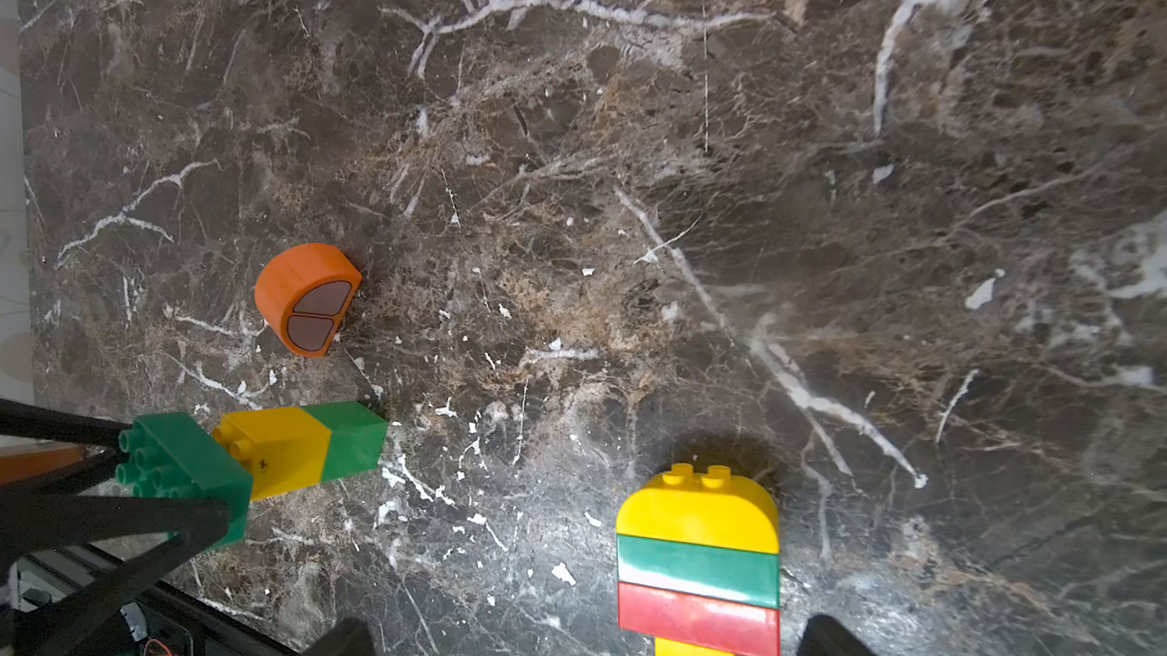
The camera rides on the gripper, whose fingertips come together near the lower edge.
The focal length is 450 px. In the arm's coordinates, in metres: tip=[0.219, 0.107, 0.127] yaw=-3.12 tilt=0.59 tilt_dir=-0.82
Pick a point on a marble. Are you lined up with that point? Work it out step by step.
Marble: at (820, 241)
Where the gripper would land: (683, 517)
Offset right in the picture ~ 0.048 m
Offset up in the picture ~ 0.103 m
Picture right, in the arm's axes = (cos(yaw), sin(yaw)) = (cos(-3.12), sin(-3.12)) = (-1.000, -0.022)
Picture up, in the arm's axes = (-sin(yaw), cos(yaw)) = (0.022, -1.000)
Move = offset right * picture right + offset up * picture up = 0.048 * (-1.000, -0.022) + 0.103 * (0.022, -1.000) = (-0.046, -0.104) m
Goal = tip + move = (0.219, 0.107) + (-0.046, -0.104) = (0.173, 0.003) m
Distance to move = sqrt((-0.046)**2 + (-0.104)**2) = 0.114 m
Lined up (within 0.02 m)? 0.114 >= 0.02, so no
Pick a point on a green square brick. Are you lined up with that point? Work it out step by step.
Green square brick: at (356, 423)
Where the gripper would land: (683, 517)
Offset right in the picture ~ -0.199 m
Offset up in the picture ~ 0.023 m
Picture right, in the arm's axes = (cos(yaw), sin(yaw)) = (cos(-3.12), sin(-3.12)) = (-1.000, -0.022)
Picture up, in the arm's axes = (-sin(yaw), cos(yaw)) = (0.022, -1.000)
Move = offset right * picture right + offset up * picture up = -0.199 * (-1.000, -0.022) + 0.023 * (0.022, -1.000) = (0.200, -0.019) m
Goal = tip + move = (0.219, 0.107) + (0.200, -0.019) = (0.419, 0.088) m
Distance to move = sqrt(0.200**2 + (-0.019)**2) = 0.201 m
Lined up (within 0.02 m)? 0.201 >= 0.02, so no
